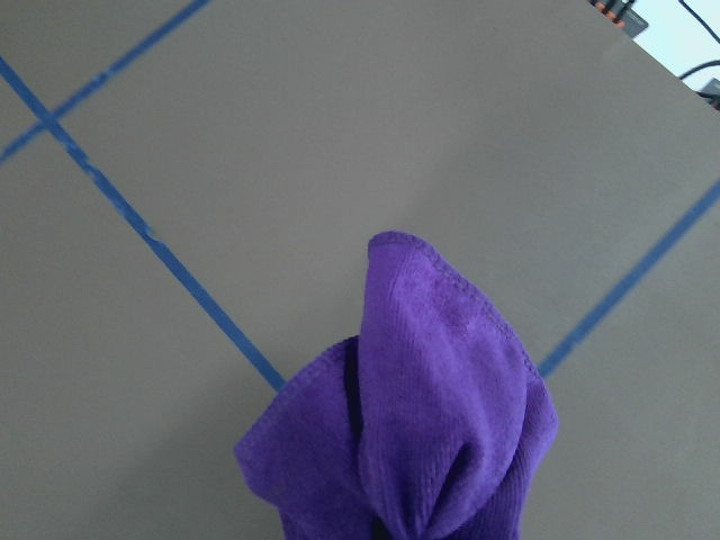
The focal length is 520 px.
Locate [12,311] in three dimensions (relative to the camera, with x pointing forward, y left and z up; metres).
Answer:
(0.380, 0.255, -0.031)

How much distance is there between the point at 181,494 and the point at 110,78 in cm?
33.0

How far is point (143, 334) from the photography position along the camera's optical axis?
37.6cm

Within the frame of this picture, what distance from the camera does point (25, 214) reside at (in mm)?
398

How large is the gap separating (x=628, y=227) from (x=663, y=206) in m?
0.034

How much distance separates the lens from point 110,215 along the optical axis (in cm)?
39.8

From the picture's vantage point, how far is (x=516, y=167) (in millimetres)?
409

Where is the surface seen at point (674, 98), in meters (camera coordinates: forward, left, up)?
(0.424, -0.256, 0.139)

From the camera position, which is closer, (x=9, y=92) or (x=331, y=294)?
(x=331, y=294)

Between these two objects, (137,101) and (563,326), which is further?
(137,101)

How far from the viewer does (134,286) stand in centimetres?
38.5

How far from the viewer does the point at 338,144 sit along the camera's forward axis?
41.4 centimetres

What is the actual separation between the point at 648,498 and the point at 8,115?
0.559m

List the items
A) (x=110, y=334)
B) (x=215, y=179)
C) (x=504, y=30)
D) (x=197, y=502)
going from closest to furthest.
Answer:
(x=197, y=502) < (x=110, y=334) < (x=215, y=179) < (x=504, y=30)

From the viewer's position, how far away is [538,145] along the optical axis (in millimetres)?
414

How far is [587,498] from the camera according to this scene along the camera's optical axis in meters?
0.350

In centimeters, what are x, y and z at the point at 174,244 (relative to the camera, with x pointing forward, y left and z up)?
(39.3, 14.1, 1.8)

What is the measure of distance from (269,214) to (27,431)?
0.227m

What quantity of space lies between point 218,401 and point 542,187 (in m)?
0.290

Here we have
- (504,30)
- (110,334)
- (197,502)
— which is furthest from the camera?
(504,30)

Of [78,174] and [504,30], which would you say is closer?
[78,174]

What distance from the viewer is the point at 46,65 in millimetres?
430

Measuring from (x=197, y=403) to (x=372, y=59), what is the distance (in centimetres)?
30.4
